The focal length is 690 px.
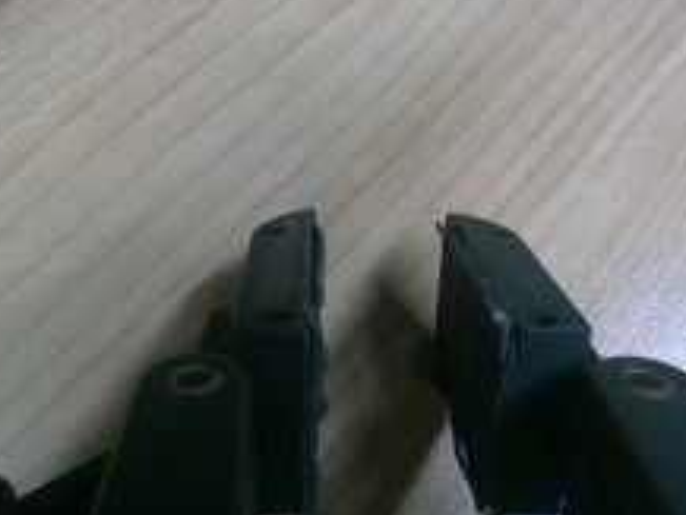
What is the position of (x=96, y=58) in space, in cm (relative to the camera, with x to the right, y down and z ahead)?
(-4.7, -3.8, 12.9)

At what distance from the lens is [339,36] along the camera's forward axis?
13.4 cm

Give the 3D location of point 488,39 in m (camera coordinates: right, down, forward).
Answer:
(0.028, -0.043, 0.135)

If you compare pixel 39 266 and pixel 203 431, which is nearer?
pixel 203 431

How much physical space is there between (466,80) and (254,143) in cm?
4.2

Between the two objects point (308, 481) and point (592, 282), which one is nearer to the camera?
point (308, 481)

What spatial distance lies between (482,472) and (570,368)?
1.7 centimetres

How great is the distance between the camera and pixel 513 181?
0.406 feet

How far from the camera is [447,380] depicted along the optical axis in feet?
0.34

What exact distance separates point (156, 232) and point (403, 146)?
46 millimetres

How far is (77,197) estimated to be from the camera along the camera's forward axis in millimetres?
118

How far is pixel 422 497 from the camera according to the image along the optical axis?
10.3 centimetres

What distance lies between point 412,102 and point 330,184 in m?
0.02

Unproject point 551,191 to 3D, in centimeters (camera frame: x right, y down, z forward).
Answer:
(3.7, -1.2, 12.3)

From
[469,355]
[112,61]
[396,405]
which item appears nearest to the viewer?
[469,355]

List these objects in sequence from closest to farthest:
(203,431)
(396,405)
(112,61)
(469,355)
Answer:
(203,431) → (469,355) → (396,405) → (112,61)

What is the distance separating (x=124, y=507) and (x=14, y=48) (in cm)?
10.6

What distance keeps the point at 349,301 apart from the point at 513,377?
4.4 cm

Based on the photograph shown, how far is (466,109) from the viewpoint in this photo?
129 mm

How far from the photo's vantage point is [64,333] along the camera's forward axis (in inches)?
4.29

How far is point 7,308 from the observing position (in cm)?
11.0

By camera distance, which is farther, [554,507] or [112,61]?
[112,61]

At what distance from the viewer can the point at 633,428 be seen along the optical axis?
0.06 meters
